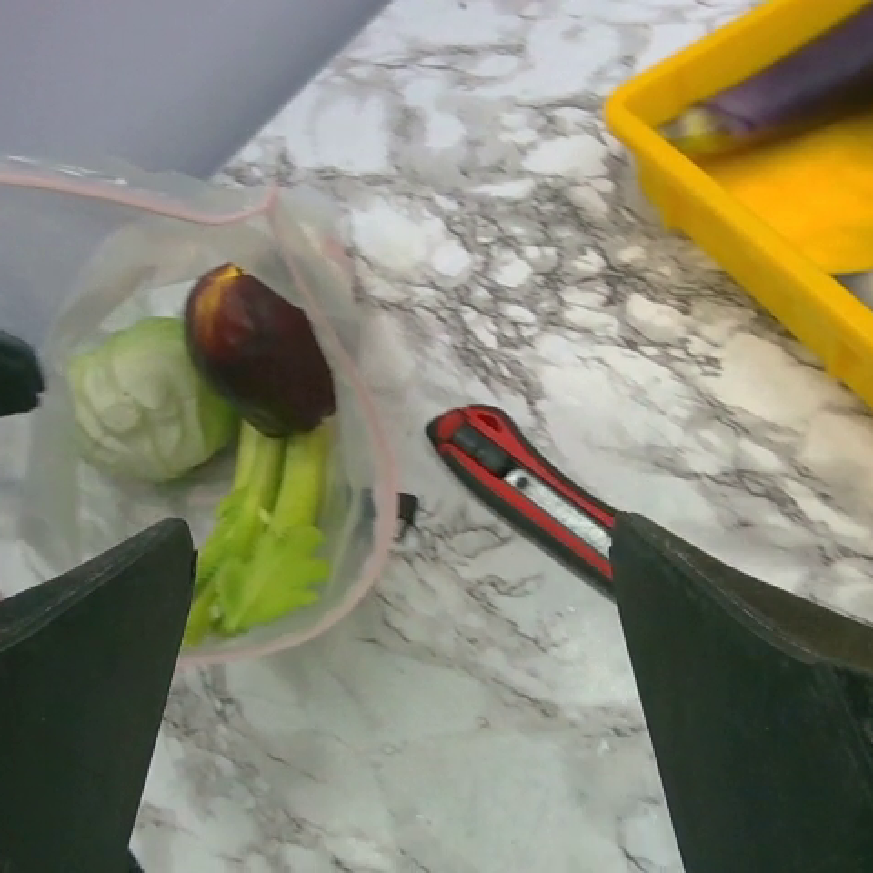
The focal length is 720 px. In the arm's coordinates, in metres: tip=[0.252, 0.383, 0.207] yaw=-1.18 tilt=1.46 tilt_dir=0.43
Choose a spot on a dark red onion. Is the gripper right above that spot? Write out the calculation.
Dark red onion: pixel (255, 346)
Going straight down, the gripper lands at: (554, 722)
Gap right in the picture ≈ -0.095 m
Gap up in the picture ≈ 0.137 m
Picture right, in the arm's axes = (cos(yaw), sin(yaw)) = (cos(-1.18), sin(-1.18)) = (0.381, -0.925)
Picture up, in the arm's axes = (-sin(yaw), cos(yaw)) = (0.925, 0.381)
Move = gap right × picture right + gap up × picture up = -0.095 × (0.381, -0.925) + 0.137 × (0.925, 0.381) = (0.091, 0.140) m
New position = tip + move = (0.252, 0.383) + (0.091, 0.140) = (0.343, 0.523) m
Distance to move = √(0.091² + 0.140²) = 0.167 m
Lined up (within 0.02 m)? 0.167 ≥ 0.02, so no
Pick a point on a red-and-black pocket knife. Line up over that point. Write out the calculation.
Red-and-black pocket knife: pixel (541, 502)
Going straight down, the gripper lands at: (554, 722)
Gap right in the picture ≈ 0.007 m
Gap up in the picture ≈ 0.093 m
Picture right, in the arm's axes = (cos(yaw), sin(yaw)) = (cos(-1.18), sin(-1.18)) = (0.381, -0.925)
Picture up, in the arm's axes = (-sin(yaw), cos(yaw)) = (0.925, 0.381)
Move = gap right × picture right + gap up × picture up = 0.007 × (0.381, -0.925) + 0.093 × (0.925, 0.381) = (0.089, 0.029) m
New position = tip + move = (0.252, 0.383) + (0.089, 0.029) = (0.341, 0.412) m
Distance to move = √(0.089² + 0.029²) = 0.094 m
Lined up already (within 0.02 m)? 0.094 ≥ 0.02, so no
